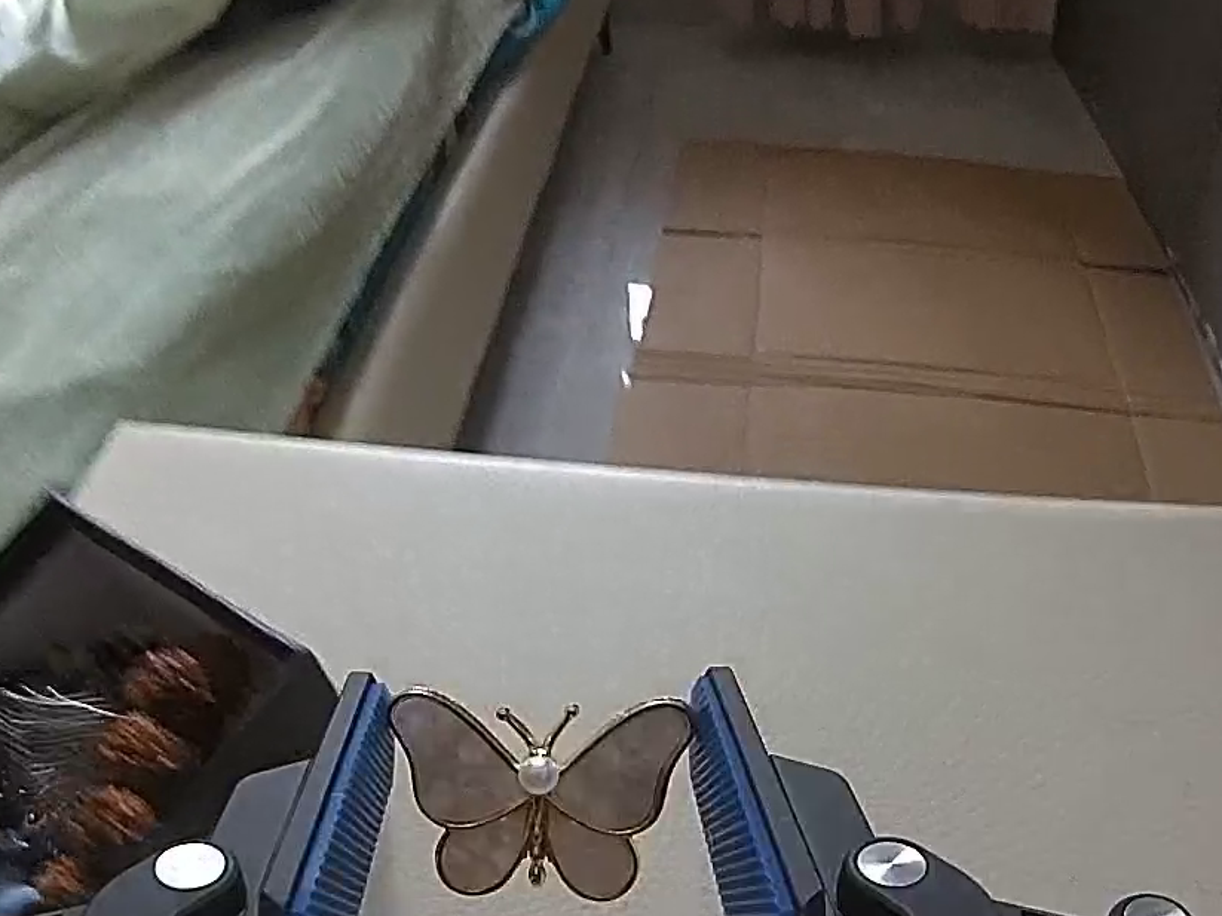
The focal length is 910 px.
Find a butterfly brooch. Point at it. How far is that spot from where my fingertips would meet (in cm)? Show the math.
Where the fingertips would meet: at (543, 719), depth ≈ 12.9 cm
Butterfly brooch: at (504, 803), depth ≈ 11.5 cm
Forward = object depth − fingertip depth = 11.5 − 12.9 = -1.4 cm
Right of the fingertips ≈ -0.5 cm
Down from the fingertips ≈ 0.8 cm
Distance = √(forward² + right² + down²) = √((-1.4)² + (-0.5)² + 0.8²) = 1.7 cm
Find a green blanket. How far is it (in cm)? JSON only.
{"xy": [174, 254], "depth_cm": 42.1}
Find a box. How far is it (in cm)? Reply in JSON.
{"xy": [67, 582], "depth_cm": 23.3}
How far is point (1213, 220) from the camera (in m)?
0.83
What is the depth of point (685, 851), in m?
0.20
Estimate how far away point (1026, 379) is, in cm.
87.6
